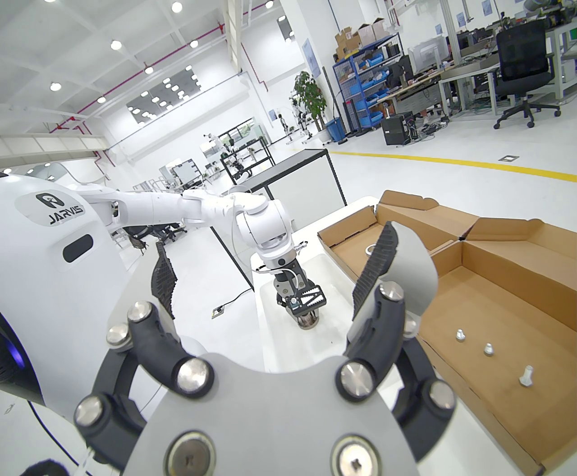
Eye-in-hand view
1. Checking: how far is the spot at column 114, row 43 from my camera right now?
4.147 m
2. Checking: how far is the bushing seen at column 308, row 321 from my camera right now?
0.507 m
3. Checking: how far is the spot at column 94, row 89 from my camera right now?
5.022 m
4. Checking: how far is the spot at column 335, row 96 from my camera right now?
4.717 m
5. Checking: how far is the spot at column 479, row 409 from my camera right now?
0.250 m
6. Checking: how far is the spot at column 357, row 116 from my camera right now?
4.904 m
